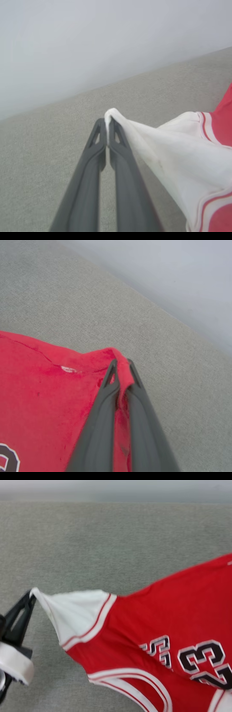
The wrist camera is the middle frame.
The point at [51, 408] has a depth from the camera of 0.21 m.
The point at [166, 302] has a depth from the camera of 0.52 m.
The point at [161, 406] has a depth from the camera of 0.27 m.
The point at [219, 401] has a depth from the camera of 0.29 m.
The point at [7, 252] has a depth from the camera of 0.36 m.
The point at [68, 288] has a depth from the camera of 0.34 m.
